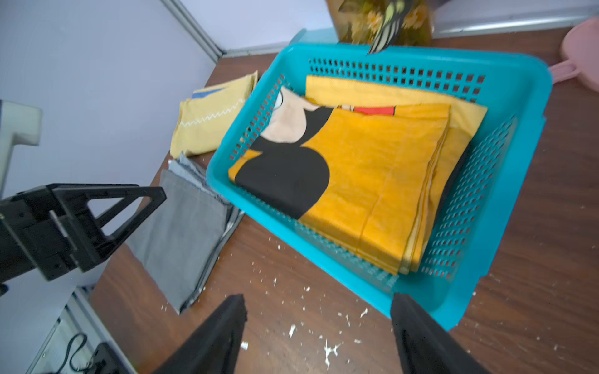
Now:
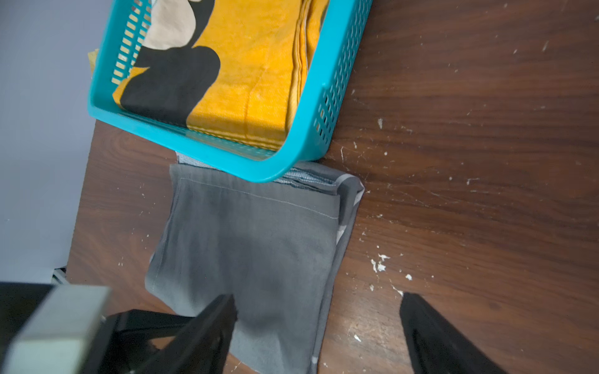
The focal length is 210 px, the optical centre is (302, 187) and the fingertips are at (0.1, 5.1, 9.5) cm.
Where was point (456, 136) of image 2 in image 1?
[542, 300]
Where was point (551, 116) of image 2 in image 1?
out of view
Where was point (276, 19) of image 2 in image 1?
[390, 158]
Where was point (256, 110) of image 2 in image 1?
[374, 234]
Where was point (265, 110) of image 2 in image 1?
[383, 238]
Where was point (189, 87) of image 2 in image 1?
[302, 185]
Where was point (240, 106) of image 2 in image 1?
[358, 225]
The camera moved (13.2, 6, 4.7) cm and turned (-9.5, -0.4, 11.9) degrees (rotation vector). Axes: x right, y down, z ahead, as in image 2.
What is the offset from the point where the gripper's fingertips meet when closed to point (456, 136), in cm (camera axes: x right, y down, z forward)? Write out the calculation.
Same point in image 1: (542, 300)
Lens distortion: small
With the camera's turn undone = (542, 300) rotated by (9.5, 0.4, -11.9) degrees = (547, 211)
Parallax in x = 547 - 456 = 91 px
Pixels from centre = 547 - 302 = 245 px
Depth = (focal length · move right - pixels from centre · move ahead) / parallax = (210 · 13.2 - 245 · 4.7) / 91 = (2772 - 1151.5) / 91 = 1620.5 / 91 = 17.8 cm
Right of the camera ≈ 13.0 cm
Down from the camera ≈ -4.0 cm
Offset = (right, down, depth) - fingertips = (13.0, -4.0, 17.8) - (0.1, 5.1, 9.5) = (12.9, -9.1, 8.3) cm
If I closed now, would that point be between the fingertips? no
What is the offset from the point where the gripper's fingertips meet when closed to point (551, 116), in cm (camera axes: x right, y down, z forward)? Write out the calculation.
Same point in image 1: out of view, so can't triangulate
Depth by eye ≈ 15.3 cm
Right of the camera ≈ 18.2 cm
Down from the camera ≈ -4.9 cm
Offset = (right, down, depth) - fingertips = (18.2, -4.9, 15.3) - (0.1, 5.1, 9.5) = (18.1, -10.0, 5.8) cm
If I closed now, would that point be between the fingertips? no
